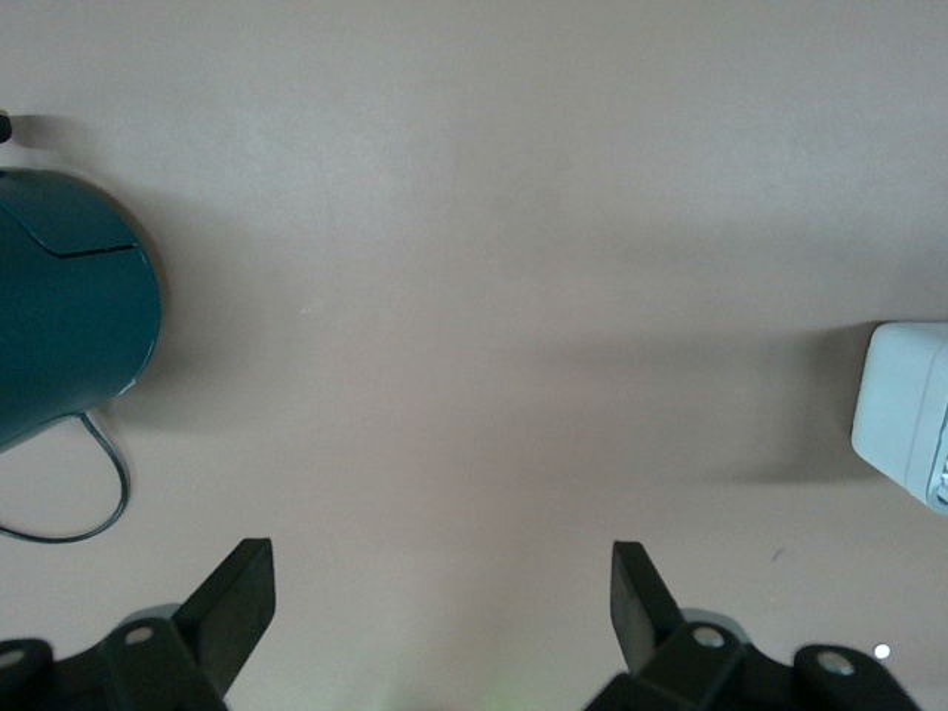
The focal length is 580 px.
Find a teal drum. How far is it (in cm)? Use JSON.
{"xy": [80, 304], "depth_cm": 44.5}
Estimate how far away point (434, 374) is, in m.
0.582
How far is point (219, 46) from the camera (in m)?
0.501
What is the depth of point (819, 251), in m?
0.543
